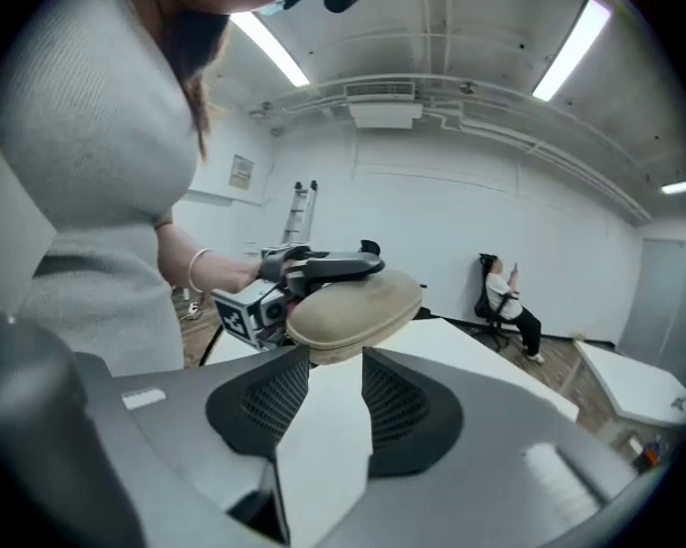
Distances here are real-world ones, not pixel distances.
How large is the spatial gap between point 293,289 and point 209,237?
292.5 cm

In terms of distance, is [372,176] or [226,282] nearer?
[226,282]

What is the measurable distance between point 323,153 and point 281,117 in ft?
3.09

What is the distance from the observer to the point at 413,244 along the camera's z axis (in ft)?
7.50

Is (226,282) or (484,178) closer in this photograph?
(226,282)

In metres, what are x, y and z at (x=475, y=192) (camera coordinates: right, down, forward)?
(1.867, -1.117, 1.897)

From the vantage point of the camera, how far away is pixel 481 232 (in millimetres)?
1951

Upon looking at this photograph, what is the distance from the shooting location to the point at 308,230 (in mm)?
2758

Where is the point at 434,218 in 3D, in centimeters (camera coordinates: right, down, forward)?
(128.4, -76.4, 214.3)

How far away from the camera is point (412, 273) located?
2341 millimetres

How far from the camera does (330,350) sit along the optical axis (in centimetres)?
13.2

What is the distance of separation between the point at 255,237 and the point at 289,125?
2282 mm

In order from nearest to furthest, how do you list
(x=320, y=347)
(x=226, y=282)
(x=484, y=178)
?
1. (x=320, y=347)
2. (x=226, y=282)
3. (x=484, y=178)

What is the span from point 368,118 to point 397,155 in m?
0.69

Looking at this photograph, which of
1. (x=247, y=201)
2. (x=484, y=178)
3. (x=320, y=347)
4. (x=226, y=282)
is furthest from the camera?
(x=247, y=201)

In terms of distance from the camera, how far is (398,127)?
1846 millimetres

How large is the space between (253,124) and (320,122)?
4.046ft

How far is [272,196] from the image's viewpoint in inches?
115.31

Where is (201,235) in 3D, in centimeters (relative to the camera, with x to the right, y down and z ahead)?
(-213.7, -56.6, 207.9)

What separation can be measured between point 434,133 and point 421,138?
23.2cm

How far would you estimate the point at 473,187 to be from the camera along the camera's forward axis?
1.90 m

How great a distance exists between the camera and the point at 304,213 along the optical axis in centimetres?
258.0

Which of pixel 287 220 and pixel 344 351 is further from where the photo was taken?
pixel 287 220
